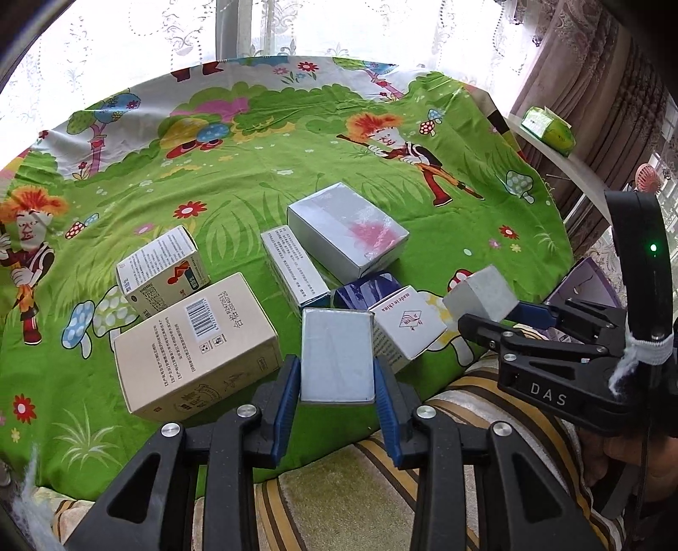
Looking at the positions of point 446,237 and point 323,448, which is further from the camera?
point 446,237

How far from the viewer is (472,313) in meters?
0.165

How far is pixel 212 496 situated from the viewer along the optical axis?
4.1 centimetres

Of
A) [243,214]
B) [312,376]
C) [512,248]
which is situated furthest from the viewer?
[512,248]

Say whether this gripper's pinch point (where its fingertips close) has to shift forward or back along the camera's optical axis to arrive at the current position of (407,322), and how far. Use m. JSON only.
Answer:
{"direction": "forward", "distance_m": 0.027}

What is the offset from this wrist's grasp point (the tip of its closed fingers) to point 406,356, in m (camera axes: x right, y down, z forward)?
(0.042, 0.002, 0.015)

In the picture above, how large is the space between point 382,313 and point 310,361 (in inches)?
2.50

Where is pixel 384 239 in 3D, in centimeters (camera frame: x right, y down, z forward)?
(4.1, -4.3, 20.4)

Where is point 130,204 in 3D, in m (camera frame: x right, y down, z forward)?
(-0.266, -0.115, 0.250)

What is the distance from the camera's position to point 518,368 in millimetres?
97

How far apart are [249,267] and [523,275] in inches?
11.74

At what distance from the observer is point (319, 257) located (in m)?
0.217

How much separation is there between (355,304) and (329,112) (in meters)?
0.403

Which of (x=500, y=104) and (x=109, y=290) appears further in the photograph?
(x=500, y=104)

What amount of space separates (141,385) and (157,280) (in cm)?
8.3

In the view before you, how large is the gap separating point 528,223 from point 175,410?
464 millimetres

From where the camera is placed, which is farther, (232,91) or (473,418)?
(232,91)

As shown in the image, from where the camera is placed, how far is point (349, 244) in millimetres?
195

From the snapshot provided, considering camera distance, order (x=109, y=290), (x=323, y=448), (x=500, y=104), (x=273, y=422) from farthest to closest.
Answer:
(x=500, y=104), (x=109, y=290), (x=323, y=448), (x=273, y=422)

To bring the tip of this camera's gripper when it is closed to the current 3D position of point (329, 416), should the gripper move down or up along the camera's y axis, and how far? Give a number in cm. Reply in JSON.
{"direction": "down", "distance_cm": 4.7}

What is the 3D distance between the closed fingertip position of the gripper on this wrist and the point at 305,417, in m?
0.057

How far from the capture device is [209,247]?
225 mm

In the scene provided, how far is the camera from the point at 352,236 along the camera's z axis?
0.659 ft

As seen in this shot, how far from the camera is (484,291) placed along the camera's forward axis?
0.161 m

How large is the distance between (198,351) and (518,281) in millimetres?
309

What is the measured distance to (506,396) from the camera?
5.08 inches

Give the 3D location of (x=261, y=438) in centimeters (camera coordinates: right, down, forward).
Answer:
(-2.2, 4.3, 6.8)
